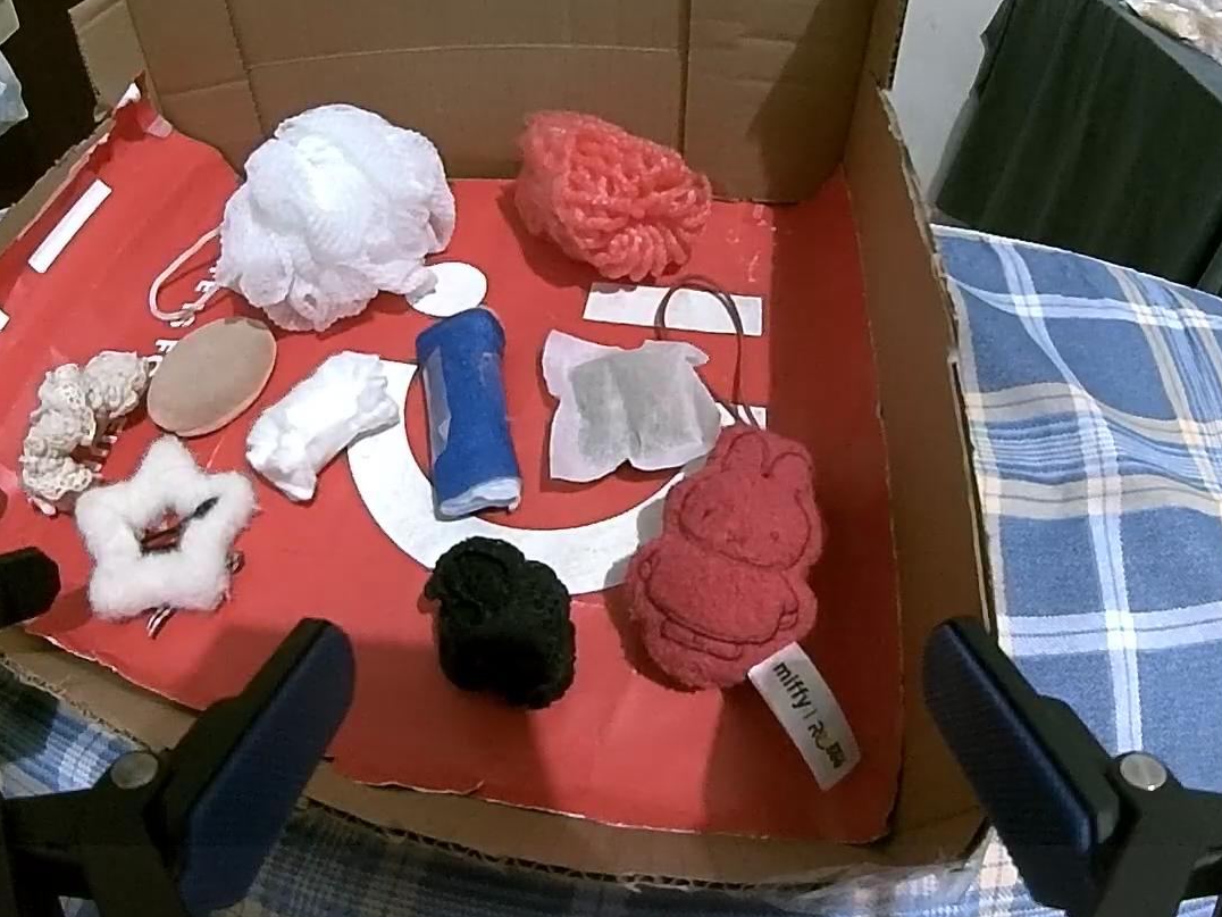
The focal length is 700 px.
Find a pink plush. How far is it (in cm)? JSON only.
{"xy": [605, 192], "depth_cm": 23.4}
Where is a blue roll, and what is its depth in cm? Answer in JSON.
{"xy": [460, 351], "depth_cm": 21.5}
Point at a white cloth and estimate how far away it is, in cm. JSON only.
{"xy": [340, 402], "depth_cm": 19.5}
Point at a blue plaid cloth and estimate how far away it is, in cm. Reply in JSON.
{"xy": [1191, 557], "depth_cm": 18.0}
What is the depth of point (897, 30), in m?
0.196
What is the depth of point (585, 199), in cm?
23.2
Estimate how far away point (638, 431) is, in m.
0.203
